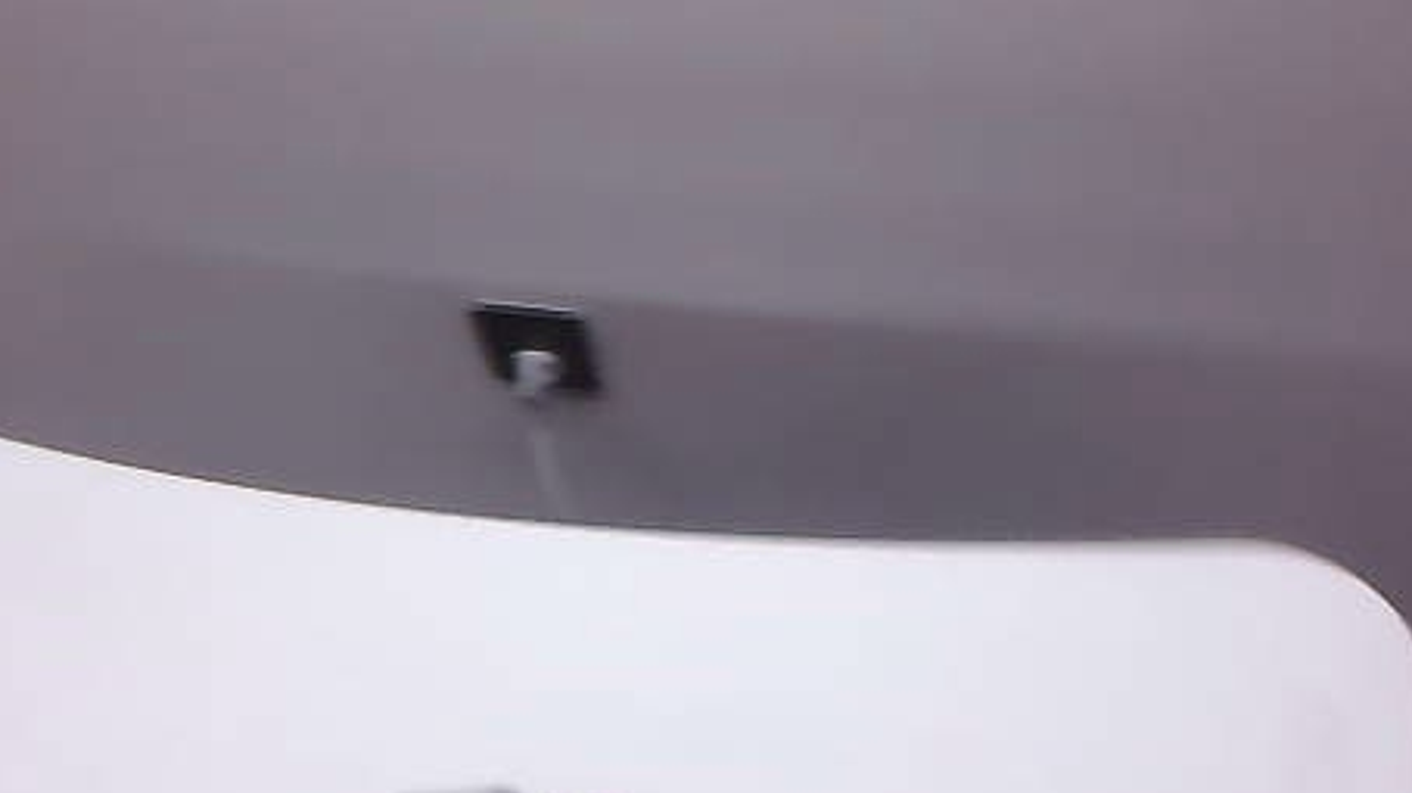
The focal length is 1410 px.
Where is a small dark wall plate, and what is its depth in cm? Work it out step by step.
Pixel: (508, 324)
Endpoints: (480, 340), (594, 354)
Span in the image = √((594 - 480)² + (354 - 340)²) = 115 px
Physical span ≈ 8.7 cm
Distance from the camera = focal length · physical span / span in the image = 1410 · 8.7 / 115 = 106.7 cm
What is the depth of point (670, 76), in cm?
81.7
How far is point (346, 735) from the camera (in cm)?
51.3
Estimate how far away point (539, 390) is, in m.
1.059
